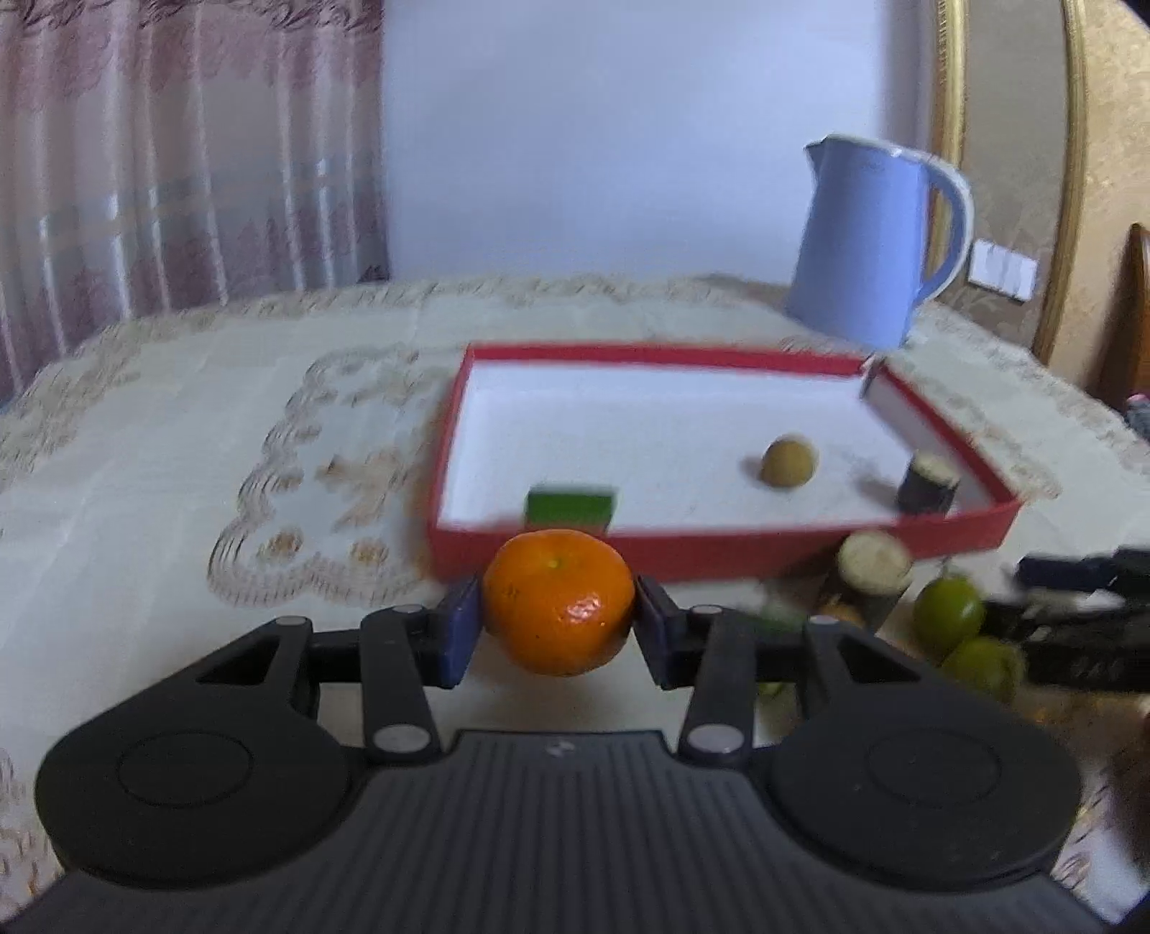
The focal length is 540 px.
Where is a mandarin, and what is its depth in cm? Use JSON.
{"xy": [558, 602], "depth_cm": 12.9}
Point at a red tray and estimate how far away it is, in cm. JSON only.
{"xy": [719, 550], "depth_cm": 20.5}
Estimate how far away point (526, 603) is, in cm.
13.1
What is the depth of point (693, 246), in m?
1.107
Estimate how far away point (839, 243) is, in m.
0.489
